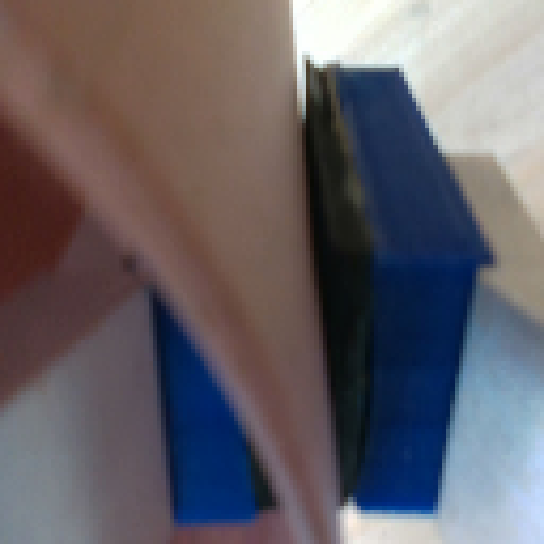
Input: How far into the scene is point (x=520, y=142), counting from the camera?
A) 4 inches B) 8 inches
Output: B)
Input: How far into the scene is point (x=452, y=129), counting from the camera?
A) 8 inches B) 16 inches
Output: A)
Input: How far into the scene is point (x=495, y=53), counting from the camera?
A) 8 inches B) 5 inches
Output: A)
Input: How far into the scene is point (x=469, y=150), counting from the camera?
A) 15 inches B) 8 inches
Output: B)
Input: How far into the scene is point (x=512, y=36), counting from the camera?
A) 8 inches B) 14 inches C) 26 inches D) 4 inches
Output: A)
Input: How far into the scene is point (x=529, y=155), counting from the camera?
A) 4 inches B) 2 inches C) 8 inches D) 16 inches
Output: C)
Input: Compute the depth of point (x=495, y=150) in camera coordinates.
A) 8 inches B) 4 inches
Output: A)
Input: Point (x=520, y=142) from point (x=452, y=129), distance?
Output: 1 inch
